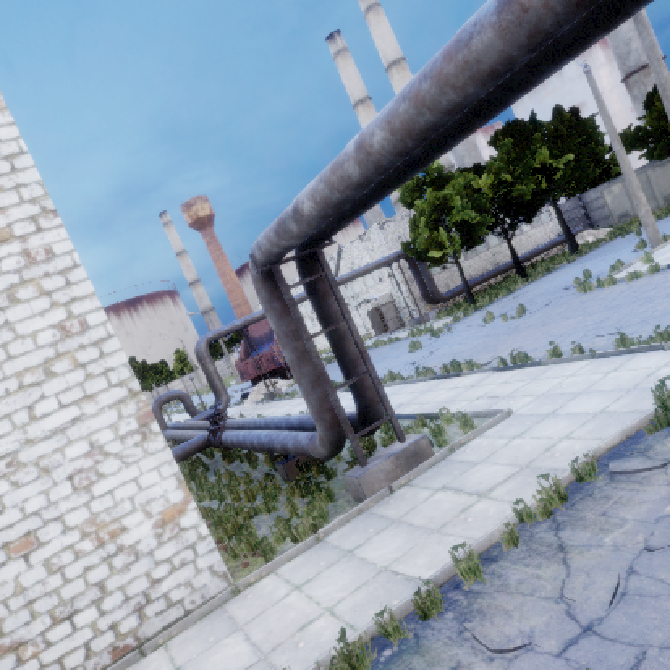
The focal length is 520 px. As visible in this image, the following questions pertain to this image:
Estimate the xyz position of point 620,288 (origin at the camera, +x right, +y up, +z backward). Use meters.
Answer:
(10.01, 1.53, -19.93)

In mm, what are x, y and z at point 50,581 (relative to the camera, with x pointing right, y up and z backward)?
(-4348, -3782, -7228)

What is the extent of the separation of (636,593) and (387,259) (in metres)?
32.1

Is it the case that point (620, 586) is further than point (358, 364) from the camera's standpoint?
No

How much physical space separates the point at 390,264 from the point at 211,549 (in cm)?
3103

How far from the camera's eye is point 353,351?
10585 millimetres

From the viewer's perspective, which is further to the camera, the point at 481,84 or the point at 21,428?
the point at 21,428

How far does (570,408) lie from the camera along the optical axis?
10.4 meters

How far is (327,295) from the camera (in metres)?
10.5

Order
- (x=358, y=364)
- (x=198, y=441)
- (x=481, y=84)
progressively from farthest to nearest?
(x=198, y=441), (x=358, y=364), (x=481, y=84)

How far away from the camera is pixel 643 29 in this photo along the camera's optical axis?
17.4m

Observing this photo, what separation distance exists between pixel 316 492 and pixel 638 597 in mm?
6179

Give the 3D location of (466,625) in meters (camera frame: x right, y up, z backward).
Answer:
(1.32, -2.98, -5.28)

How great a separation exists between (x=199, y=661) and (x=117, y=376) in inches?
175

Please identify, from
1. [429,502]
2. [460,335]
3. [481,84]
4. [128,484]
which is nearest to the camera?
[481,84]

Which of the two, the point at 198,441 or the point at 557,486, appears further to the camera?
the point at 198,441

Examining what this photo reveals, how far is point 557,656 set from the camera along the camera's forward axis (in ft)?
15.2

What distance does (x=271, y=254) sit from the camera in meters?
9.18

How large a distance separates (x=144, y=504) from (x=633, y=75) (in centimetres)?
9963

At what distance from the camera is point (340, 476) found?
468 inches

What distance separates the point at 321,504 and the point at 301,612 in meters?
2.84

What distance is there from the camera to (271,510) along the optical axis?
37.0ft

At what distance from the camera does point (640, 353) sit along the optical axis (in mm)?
11941
